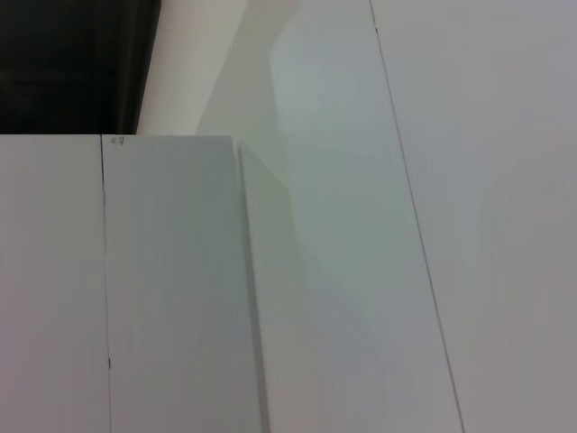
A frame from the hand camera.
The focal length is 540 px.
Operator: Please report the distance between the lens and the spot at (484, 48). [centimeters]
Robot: 52.6cm
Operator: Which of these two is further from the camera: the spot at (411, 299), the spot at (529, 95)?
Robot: the spot at (411, 299)
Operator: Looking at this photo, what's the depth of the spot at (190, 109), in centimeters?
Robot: 186.9cm
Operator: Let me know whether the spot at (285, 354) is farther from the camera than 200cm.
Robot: no
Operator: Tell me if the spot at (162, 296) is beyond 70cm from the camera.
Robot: yes
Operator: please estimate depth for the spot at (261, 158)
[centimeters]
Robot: 119.1cm
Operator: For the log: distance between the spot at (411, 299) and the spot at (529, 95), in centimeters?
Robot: 27.3cm
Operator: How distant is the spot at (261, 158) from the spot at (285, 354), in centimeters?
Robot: 42.0cm
